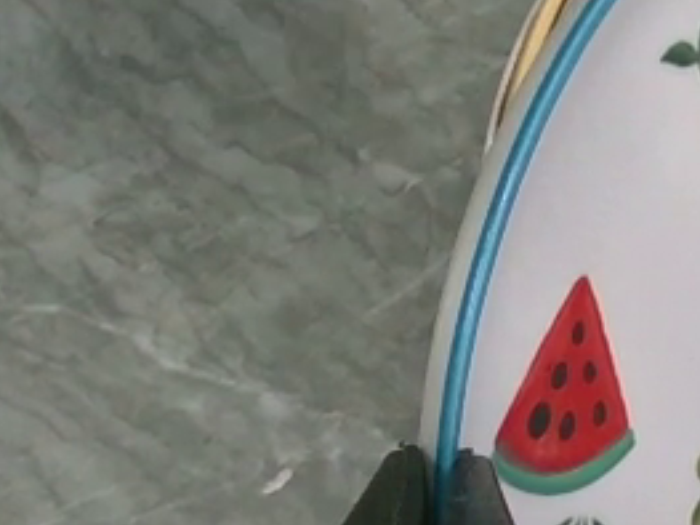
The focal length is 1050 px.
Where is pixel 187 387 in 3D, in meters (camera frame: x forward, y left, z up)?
(0.265, 0.040, -0.031)

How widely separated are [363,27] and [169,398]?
104 mm

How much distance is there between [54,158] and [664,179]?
0.478 feet

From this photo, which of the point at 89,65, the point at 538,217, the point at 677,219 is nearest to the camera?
the point at 538,217

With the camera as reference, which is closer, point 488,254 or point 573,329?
point 488,254

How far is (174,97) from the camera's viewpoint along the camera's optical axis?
261 millimetres

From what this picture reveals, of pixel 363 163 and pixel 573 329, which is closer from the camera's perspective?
pixel 573 329

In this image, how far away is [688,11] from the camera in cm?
17.1

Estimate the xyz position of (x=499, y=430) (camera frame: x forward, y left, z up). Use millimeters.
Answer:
(158, -23, -26)

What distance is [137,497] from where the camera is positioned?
0.264 meters

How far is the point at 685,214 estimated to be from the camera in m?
0.181

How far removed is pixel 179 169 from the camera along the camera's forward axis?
26.2 centimetres

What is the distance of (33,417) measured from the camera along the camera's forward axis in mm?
258

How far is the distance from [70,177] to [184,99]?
32mm

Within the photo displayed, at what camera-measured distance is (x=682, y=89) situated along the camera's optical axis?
0.174 m

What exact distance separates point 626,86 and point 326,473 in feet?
0.475

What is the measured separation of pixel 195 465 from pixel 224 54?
0.332ft

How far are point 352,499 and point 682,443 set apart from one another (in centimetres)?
11.0

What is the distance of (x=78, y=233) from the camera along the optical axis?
25.8 centimetres

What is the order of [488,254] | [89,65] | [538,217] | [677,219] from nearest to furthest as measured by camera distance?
[488,254] < [538,217] < [677,219] < [89,65]

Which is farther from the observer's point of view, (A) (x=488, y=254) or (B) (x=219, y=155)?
(B) (x=219, y=155)

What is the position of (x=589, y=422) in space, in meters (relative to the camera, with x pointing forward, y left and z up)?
(0.174, -0.041, -0.027)

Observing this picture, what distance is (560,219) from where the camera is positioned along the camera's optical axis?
0.163m
